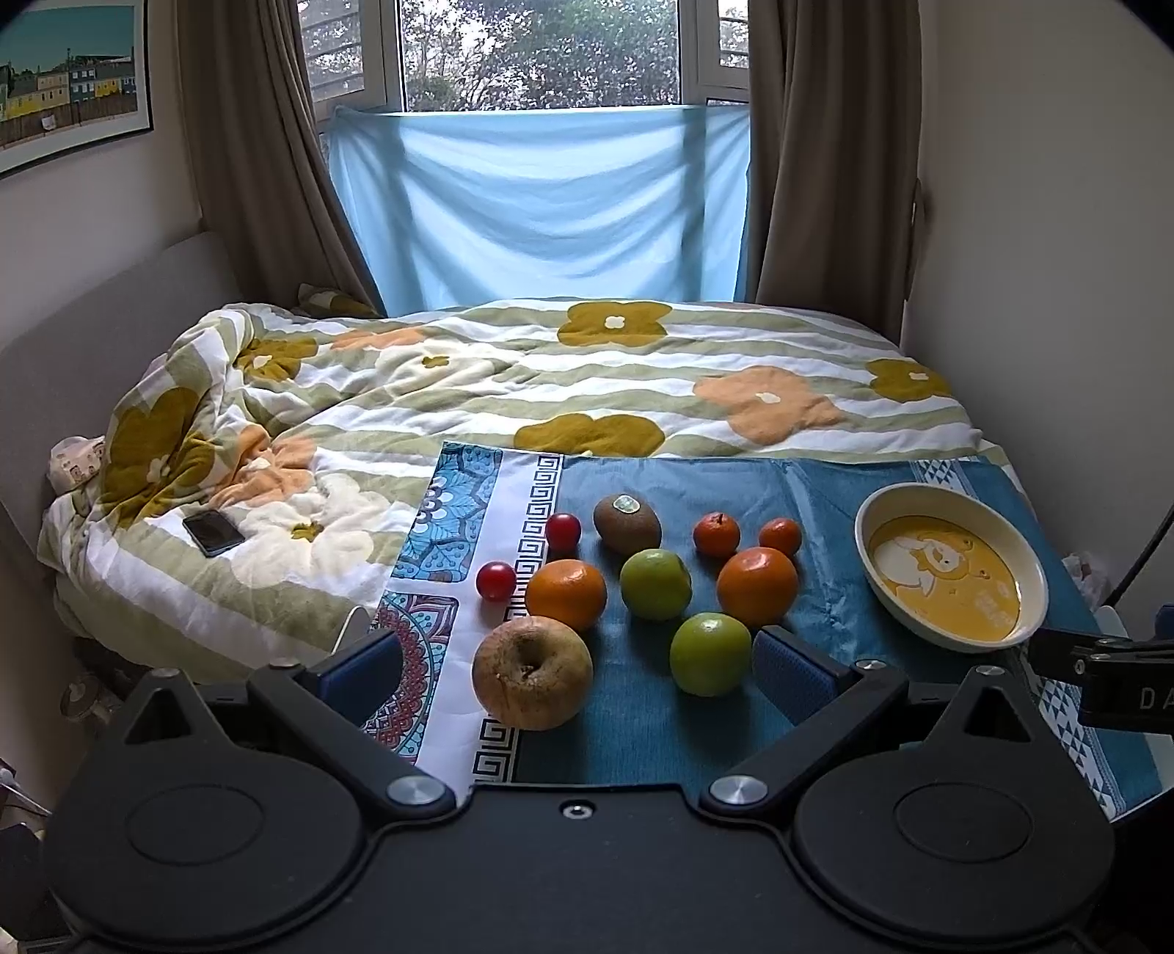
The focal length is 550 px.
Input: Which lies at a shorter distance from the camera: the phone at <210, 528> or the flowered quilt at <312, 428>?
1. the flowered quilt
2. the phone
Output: 2. the phone
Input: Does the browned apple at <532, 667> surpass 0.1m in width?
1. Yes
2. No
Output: 2. No
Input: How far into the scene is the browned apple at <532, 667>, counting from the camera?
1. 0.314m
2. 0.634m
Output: 1. 0.314m
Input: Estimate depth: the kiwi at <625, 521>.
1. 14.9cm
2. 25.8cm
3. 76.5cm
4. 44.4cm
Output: 4. 44.4cm
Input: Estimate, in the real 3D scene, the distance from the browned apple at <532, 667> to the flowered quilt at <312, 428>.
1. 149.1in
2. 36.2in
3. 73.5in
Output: 2. 36.2in
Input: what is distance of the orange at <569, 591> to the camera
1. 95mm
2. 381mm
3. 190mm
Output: 2. 381mm
